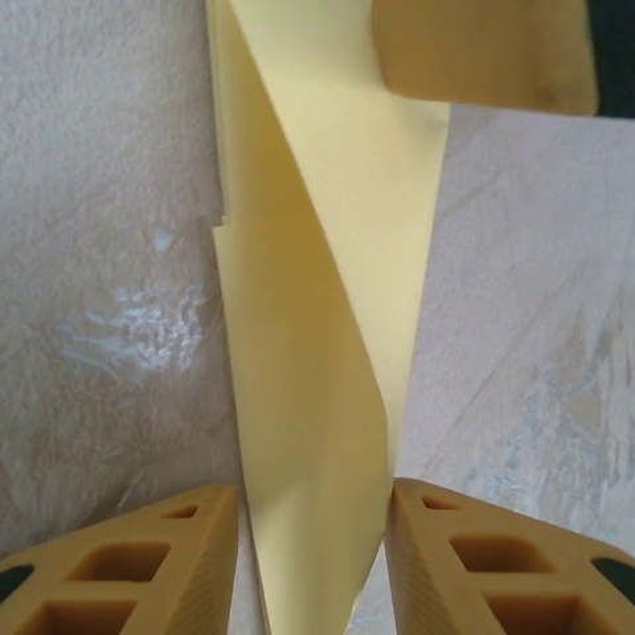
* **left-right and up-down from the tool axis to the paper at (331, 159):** right: 0.2 inches, then up: 2.2 inches
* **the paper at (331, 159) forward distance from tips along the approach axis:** 1.2 inches
